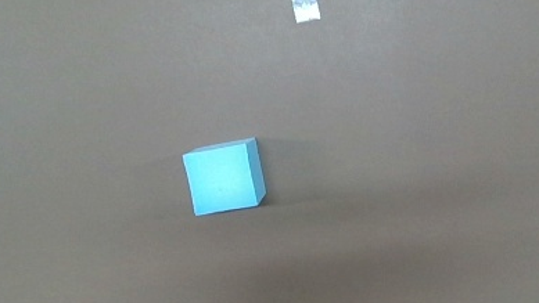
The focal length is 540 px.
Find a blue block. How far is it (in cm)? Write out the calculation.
Pixel: (226, 181)
Opposite edges: (218, 144), (231, 209)
Size in the image = sqrt((231 - 218)**2 + (209 - 144)**2) = 66 px
Physical size ~ 6.1 cm
Distance = focal length * physical size / size in the image = 540 * 6.1 / 66 = 49.9 cm
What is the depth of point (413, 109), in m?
0.545
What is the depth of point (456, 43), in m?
0.533
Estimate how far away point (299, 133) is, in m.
0.551
